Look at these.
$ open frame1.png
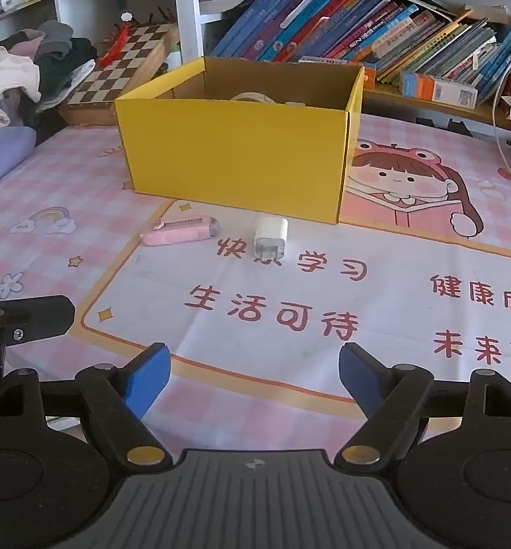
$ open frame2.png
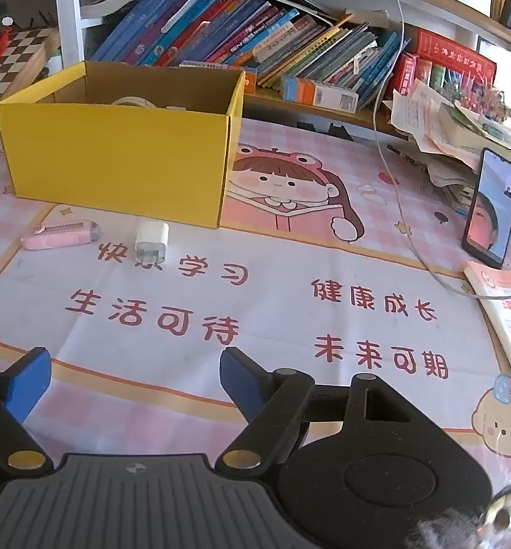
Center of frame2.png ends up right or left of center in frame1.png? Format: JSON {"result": "right"}
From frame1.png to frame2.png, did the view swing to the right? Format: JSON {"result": "yes"}
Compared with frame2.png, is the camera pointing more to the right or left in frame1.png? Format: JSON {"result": "left"}
